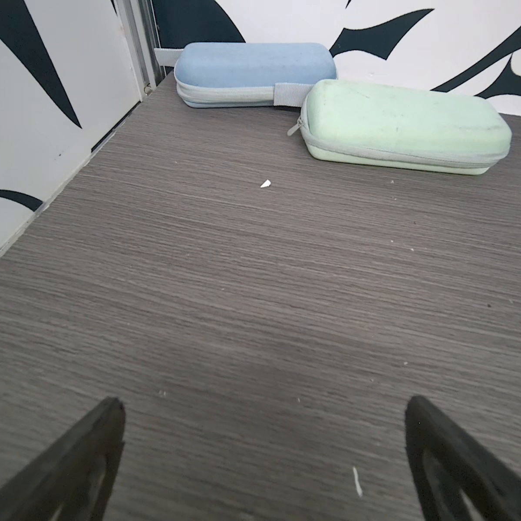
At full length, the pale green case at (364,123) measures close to 0.176 metres.
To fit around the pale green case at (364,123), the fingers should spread 0.071 metres.
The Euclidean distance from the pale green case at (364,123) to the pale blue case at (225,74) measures 0.156 metres.
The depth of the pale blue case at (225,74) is 0.308 metres.
